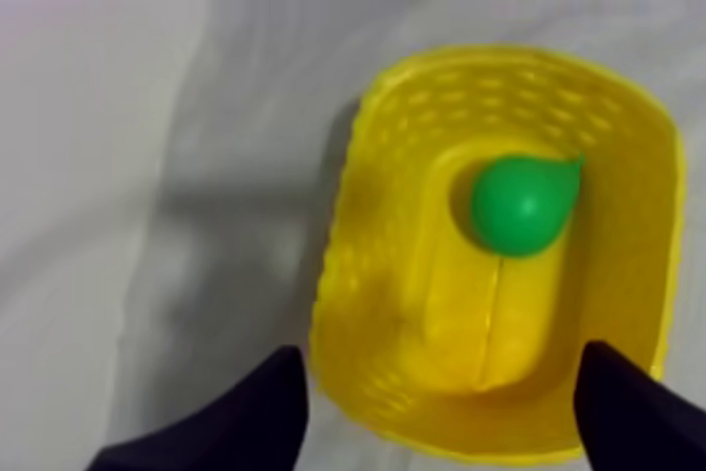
the basket breadth ... 0.189 m.
direct distance the basket located at 455,326–the smooth green toy pear located at 527,187 ... 0.113 m.
the basket range from camera ... 0.378 m.
the smooth green toy pear depth from viewpoint ... 0.343 m.
